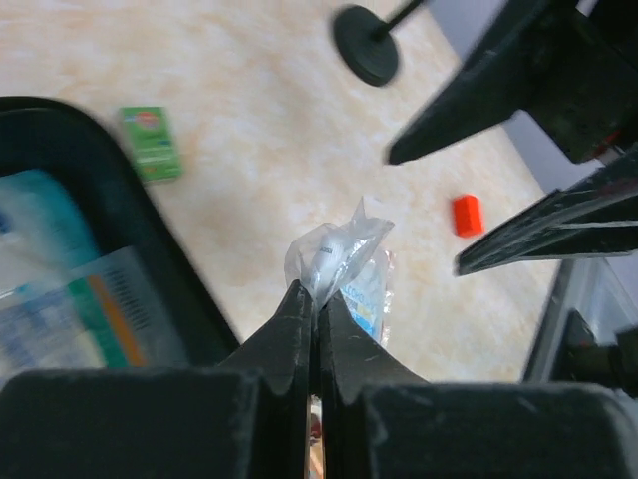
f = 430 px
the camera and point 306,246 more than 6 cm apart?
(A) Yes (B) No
A
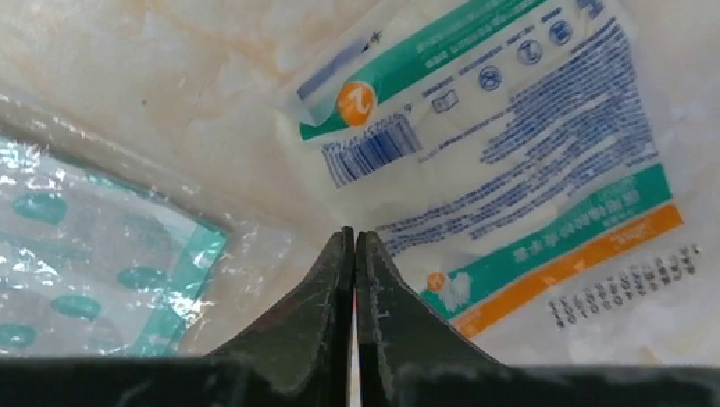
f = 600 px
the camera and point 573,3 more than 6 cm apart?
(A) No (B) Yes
B
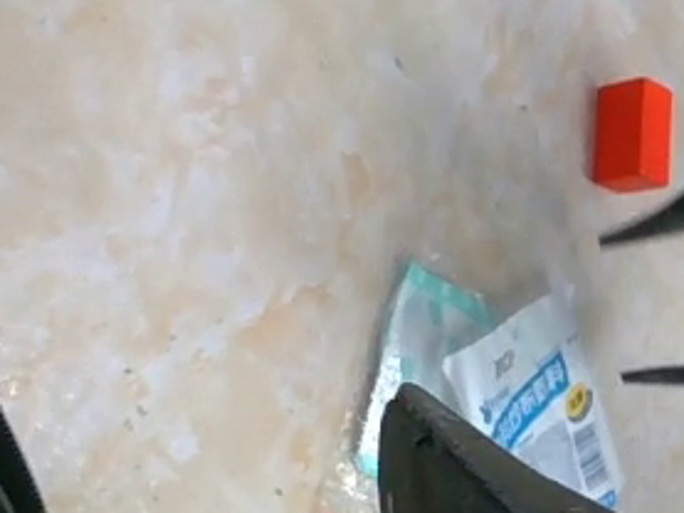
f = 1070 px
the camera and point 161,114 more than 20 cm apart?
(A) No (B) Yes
B
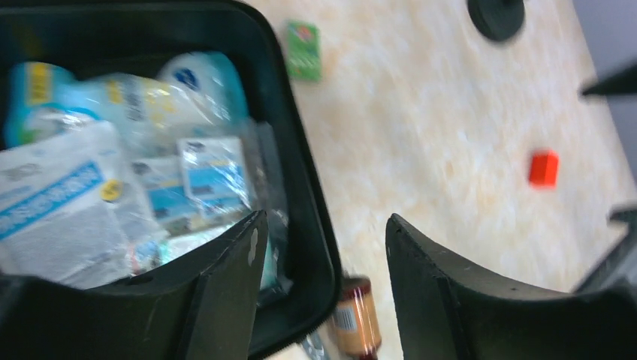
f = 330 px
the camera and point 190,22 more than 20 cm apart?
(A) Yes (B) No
A
